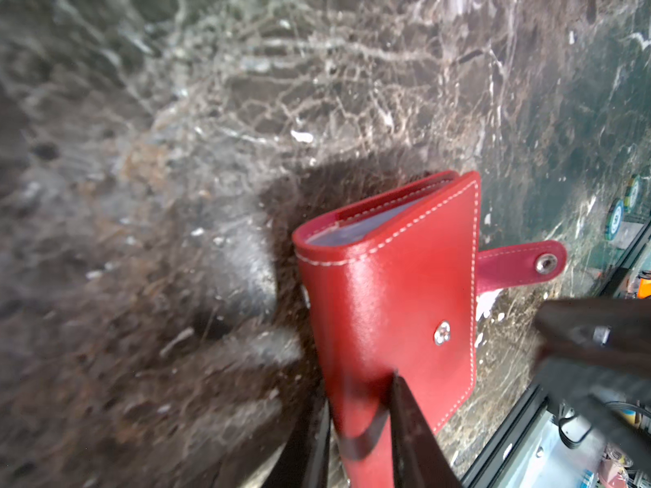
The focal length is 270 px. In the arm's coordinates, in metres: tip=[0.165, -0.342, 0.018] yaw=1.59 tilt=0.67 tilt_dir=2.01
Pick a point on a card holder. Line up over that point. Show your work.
Card holder: at (393, 296)
Where the gripper would land: (355, 393)
Gap right in the picture ≈ 0.005 m
Gap up in the picture ≈ 0.037 m
Picture right, in the arm's axes = (cos(yaw), sin(yaw)) = (cos(1.59), sin(1.59)) = (-0.019, 1.000)
Picture up, in the arm's axes = (-sin(yaw), cos(yaw)) = (-1.000, -0.019)
Move = gap right × picture right + gap up × picture up = 0.005 × (-0.019, 1.000) + 0.037 × (-1.000, -0.019) = (-0.037, 0.004) m
New position = tip + move = (0.165, -0.342) + (-0.037, 0.004) = (0.128, -0.338) m
Distance to move = √((-0.037)² + 0.004²) = 0.037 m
Lined up already (within 0.02 m)? 0.037 ≥ 0.02, so no
